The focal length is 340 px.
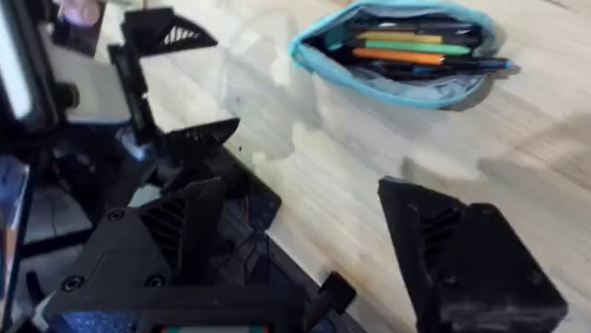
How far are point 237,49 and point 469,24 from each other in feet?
1.176

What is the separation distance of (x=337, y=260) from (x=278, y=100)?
0.258m

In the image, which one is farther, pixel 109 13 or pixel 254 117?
pixel 109 13

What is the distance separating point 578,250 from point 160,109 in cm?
69.8

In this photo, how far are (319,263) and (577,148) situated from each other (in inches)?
13.70

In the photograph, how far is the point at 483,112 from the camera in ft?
1.218

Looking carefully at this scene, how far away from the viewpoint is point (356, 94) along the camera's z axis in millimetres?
454

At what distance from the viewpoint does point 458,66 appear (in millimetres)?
334

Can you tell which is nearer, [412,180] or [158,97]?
[412,180]

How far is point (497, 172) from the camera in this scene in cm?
37.0

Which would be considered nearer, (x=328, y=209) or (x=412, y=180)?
(x=412, y=180)

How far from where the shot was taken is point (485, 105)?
1.211 ft

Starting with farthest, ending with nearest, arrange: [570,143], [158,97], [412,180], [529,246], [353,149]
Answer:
[158,97] > [353,149] > [412,180] > [529,246] > [570,143]

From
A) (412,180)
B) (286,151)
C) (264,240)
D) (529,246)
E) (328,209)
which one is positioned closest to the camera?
(529,246)

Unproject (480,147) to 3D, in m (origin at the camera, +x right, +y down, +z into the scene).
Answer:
(0.207, -0.021, 0.377)

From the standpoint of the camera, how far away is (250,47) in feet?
1.807

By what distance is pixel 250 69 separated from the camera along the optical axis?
1.823 ft

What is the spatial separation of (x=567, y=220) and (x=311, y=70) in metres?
0.337

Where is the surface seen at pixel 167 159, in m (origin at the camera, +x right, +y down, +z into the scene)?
(-0.144, -0.008, 0.384)

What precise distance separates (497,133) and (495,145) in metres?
0.013

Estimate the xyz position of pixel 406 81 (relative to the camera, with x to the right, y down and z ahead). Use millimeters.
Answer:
(126, -97, 381)

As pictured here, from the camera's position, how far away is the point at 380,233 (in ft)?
1.498

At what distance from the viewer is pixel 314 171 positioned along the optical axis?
0.507m
